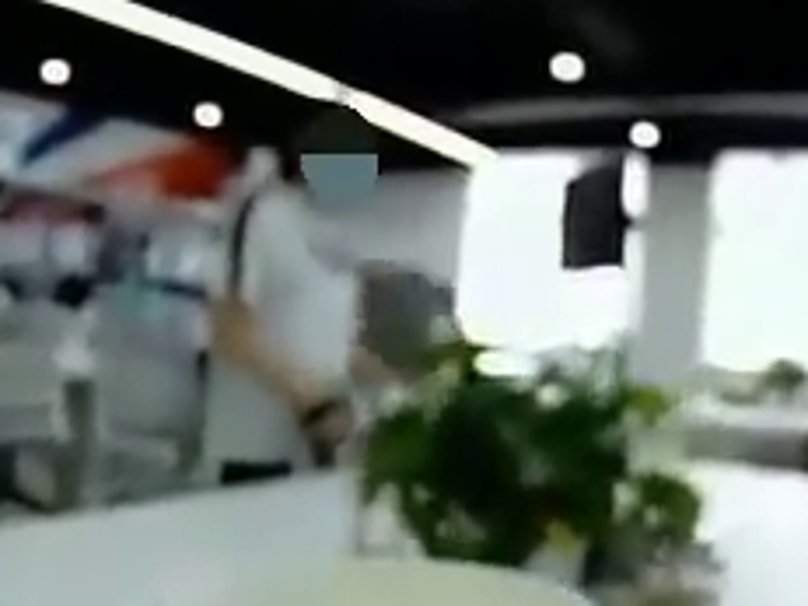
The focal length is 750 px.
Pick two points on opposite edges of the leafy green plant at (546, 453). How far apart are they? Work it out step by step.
Actual size ~ 30.2 cm
Endpoints: (365, 453), (645, 453)
Size in the image = 645 - 365 = 280 px
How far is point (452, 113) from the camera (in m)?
5.571
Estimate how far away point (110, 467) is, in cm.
187.9
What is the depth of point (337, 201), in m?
1.665
